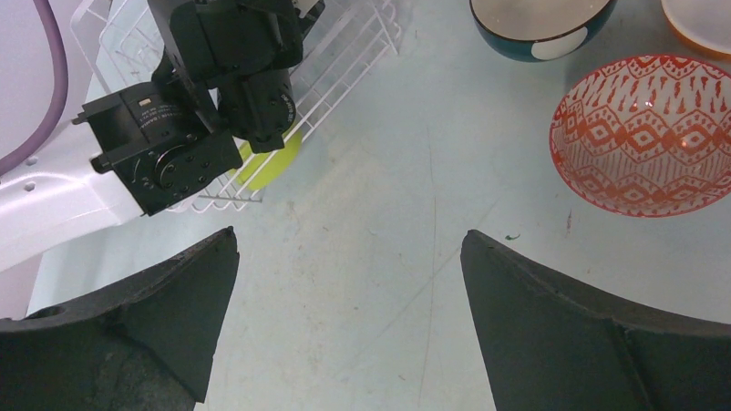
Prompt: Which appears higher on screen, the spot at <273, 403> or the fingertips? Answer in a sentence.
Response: The fingertips are higher in the shot.

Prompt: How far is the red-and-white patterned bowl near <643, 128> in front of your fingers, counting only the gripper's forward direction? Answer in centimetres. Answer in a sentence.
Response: Counting only the direction the gripper points, the red-and-white patterned bowl near <643, 128> is ahead of the jaw tips by 14.4 cm.

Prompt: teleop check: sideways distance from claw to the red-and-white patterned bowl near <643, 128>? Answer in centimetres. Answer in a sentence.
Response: For the fingers to line up with the red-and-white patterned bowl near <643, 128>, the hand should shift 22.5 cm right.

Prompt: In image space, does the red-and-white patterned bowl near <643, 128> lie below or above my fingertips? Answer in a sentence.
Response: In the photo, the red-and-white patterned bowl near <643, 128> is above the fingertips.

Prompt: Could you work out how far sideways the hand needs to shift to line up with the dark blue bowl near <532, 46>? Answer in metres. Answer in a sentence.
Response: To be in line with the dark blue bowl near <532, 46>, the fingertips should slide 0.145 m right.

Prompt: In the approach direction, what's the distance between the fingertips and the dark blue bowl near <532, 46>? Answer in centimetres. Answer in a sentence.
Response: The axial distance from the jaws to the dark blue bowl near <532, 46> is 20.4 cm.

